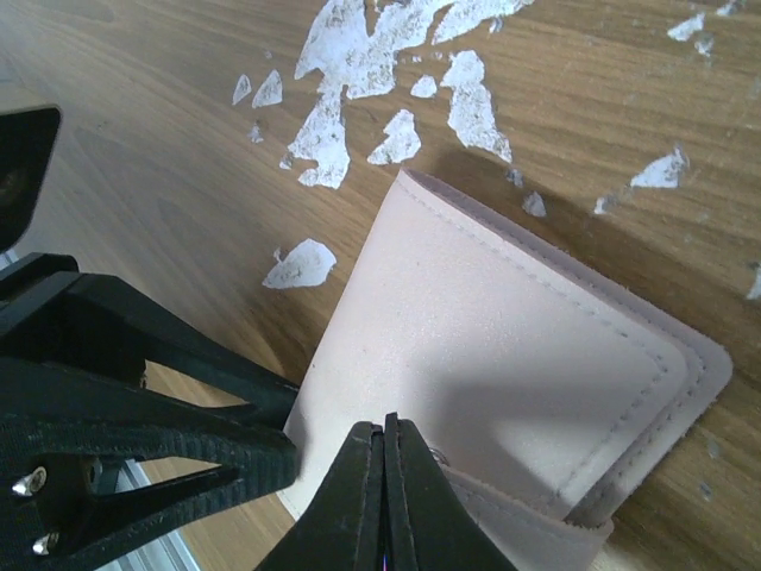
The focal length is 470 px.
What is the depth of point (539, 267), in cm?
9.0
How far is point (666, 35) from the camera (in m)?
0.087
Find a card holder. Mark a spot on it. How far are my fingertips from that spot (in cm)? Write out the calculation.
Where the fingertips would meet: pixel (384, 447), depth ≈ 9.6 cm
Card holder: pixel (551, 386), depth ≈ 8.9 cm
Ahead = object depth - fingertip depth = 8.9 - 9.6 = -0.7 cm
Right of the fingertips ≈ 3.2 cm
Down from the fingertips ≈ -1.4 cm
Total distance = √(ahead² + right² + down²) = √((-0.7)² + 3.2² + (-1.4)²) = 3.6 cm
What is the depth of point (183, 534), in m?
0.216
